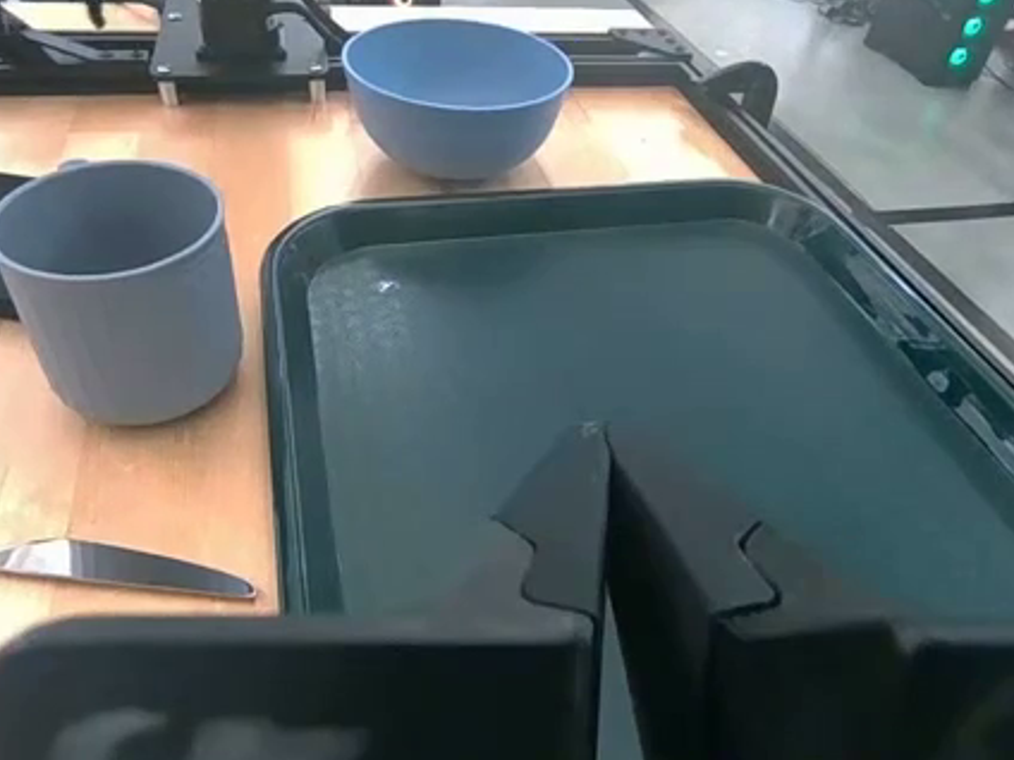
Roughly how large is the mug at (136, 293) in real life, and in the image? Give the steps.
Actual size ≈ 11.6 cm
Edge pixels: (76, 164), (192, 413)
Size in pixels = sqrt((192 - 76)^2 + (413 - 164)^2) = 275 px
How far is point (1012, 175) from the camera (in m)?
2.683
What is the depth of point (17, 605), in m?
0.269
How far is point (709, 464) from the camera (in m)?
0.352
